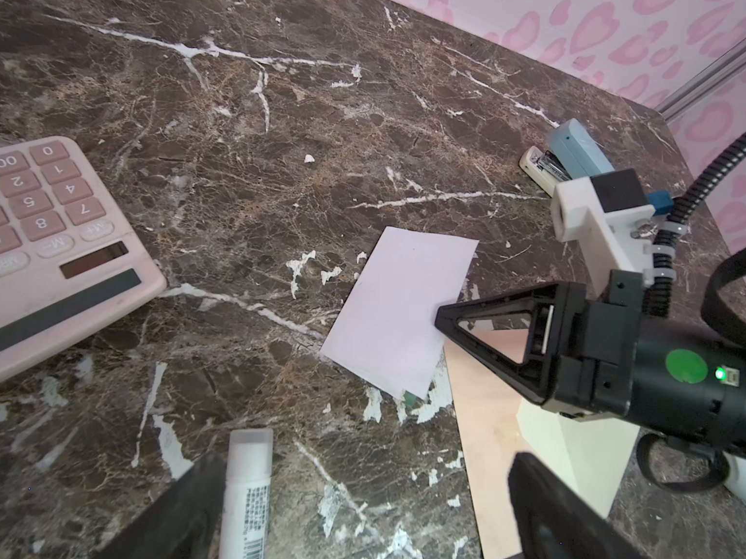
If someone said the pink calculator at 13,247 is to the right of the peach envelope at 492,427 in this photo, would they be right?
No.
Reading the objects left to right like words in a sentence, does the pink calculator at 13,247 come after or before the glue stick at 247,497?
Before.
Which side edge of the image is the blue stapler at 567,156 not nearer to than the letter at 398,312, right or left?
Left.
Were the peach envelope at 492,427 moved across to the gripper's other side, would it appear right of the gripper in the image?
No.
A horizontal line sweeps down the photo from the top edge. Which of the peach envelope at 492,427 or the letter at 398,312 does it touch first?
The letter.
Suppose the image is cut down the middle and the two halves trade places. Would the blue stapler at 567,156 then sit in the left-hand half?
Yes.
